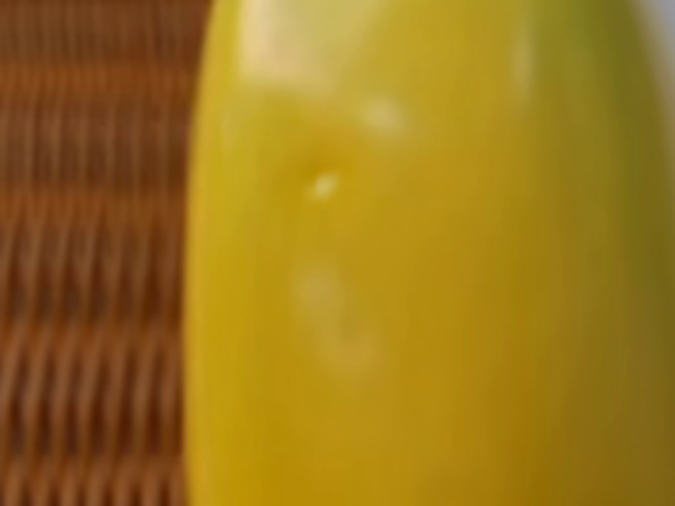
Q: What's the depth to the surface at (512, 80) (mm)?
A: 78
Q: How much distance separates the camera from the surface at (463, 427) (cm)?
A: 8
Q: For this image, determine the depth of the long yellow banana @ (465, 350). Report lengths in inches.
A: 3
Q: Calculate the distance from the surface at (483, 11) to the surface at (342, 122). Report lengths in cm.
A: 1
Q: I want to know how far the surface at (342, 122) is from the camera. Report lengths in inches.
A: 3
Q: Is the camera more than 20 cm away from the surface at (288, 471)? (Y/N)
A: N
